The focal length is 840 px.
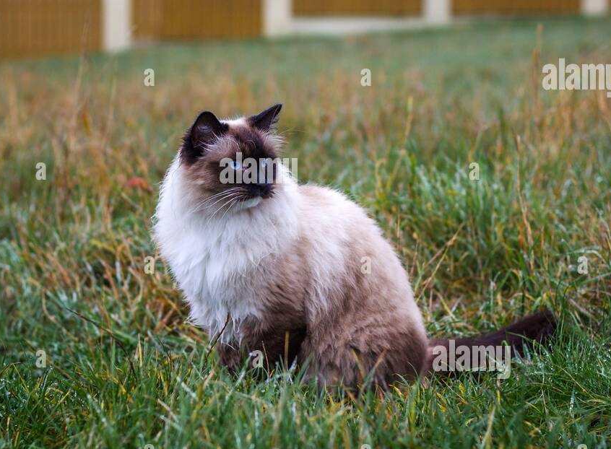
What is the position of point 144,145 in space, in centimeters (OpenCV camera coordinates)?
(-105, -52, 545)

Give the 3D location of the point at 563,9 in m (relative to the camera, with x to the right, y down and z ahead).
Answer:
(6.68, -5.57, 22.09)

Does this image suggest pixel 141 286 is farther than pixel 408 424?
Yes

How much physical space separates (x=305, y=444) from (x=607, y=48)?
985 cm

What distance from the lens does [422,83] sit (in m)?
8.71

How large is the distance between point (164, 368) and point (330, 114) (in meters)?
3.30

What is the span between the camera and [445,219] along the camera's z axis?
14.4 ft

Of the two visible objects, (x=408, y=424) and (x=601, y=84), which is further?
(x=601, y=84)

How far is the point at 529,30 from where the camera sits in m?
17.6

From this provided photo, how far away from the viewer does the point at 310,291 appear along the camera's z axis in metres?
3.25

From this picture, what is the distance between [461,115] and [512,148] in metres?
1.22

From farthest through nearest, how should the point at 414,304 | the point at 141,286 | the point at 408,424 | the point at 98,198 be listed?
the point at 98,198, the point at 141,286, the point at 414,304, the point at 408,424

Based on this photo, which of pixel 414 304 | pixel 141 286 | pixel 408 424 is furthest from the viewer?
pixel 141 286

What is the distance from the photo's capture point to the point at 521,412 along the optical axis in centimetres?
298

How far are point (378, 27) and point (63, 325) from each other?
17.9 metres

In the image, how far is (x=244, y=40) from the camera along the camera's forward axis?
19.2m

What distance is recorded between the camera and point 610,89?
650 cm

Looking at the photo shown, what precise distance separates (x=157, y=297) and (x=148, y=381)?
3.75 feet

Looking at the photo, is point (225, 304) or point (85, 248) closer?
point (225, 304)

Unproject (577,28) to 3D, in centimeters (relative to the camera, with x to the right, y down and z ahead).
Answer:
(539, -389, 1695)

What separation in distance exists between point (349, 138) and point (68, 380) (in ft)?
10.5

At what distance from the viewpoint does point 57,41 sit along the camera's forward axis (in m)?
18.6

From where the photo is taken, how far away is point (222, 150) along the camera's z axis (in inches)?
122
